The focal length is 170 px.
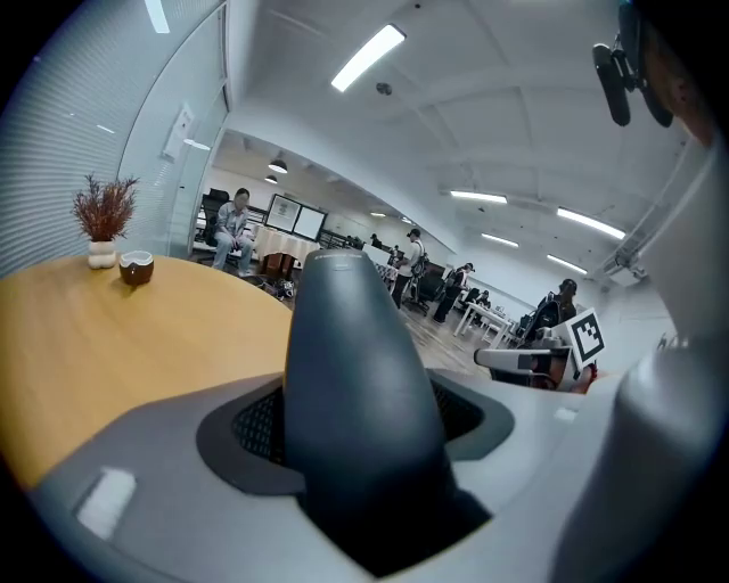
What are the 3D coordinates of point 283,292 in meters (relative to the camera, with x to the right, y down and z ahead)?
(-0.978, 0.032, 2.087)

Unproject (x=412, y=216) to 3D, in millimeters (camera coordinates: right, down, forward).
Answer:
(1349, -1854, 4085)

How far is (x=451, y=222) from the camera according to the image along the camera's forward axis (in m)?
4.703

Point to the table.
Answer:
[103, 330]

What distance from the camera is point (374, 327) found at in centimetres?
8.3

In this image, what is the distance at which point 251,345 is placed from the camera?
0.306 meters

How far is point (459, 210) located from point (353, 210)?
10.359 feet

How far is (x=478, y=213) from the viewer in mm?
4075

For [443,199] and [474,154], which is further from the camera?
[443,199]

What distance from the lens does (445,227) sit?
4681 mm

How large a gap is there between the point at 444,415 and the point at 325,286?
0.096 metres

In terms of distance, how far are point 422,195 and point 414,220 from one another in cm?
66.8

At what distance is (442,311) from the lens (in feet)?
12.571

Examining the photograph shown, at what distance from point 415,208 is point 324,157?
249.2cm

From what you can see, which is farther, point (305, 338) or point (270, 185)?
point (270, 185)

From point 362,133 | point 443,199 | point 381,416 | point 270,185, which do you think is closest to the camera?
point 381,416

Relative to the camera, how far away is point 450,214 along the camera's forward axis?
456.2cm

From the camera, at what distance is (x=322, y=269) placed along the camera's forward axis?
0.111m
